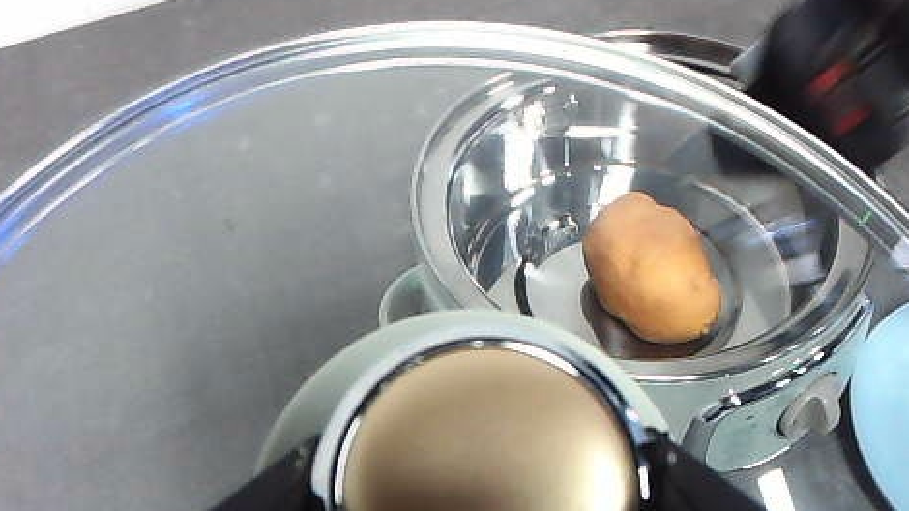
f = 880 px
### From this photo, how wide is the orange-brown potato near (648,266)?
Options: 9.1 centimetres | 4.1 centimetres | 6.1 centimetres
6.1 centimetres

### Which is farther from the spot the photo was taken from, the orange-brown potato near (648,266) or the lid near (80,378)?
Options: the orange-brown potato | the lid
the lid

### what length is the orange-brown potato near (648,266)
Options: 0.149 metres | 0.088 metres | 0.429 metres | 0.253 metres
0.088 metres

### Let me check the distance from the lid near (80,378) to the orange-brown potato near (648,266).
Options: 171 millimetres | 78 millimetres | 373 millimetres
373 millimetres

